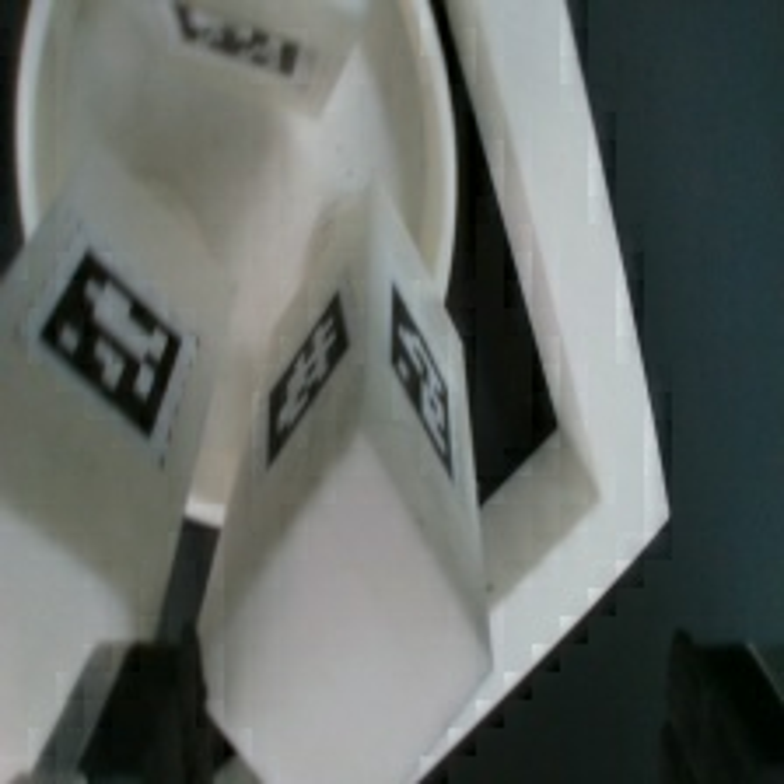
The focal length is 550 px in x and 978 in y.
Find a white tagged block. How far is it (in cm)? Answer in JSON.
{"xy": [344, 624], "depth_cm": 8.5}
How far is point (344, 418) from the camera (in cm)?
8.4
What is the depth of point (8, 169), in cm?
14.5
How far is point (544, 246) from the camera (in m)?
0.148
